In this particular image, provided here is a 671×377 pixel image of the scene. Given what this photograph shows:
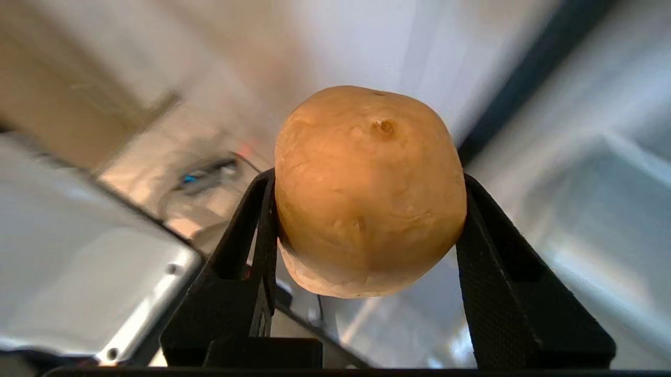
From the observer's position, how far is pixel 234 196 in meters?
1.258

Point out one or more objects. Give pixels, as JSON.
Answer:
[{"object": "potato", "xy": [369, 190]}]

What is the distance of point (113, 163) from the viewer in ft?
4.411
